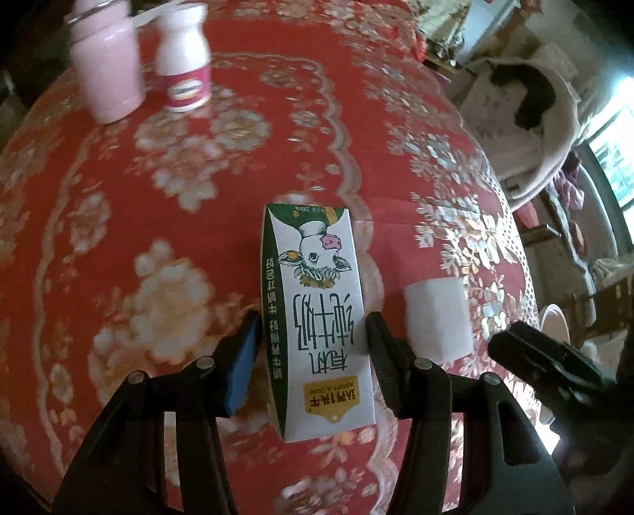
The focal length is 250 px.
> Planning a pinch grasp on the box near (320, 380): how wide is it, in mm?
46 mm
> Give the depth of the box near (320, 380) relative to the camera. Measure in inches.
3.9 in
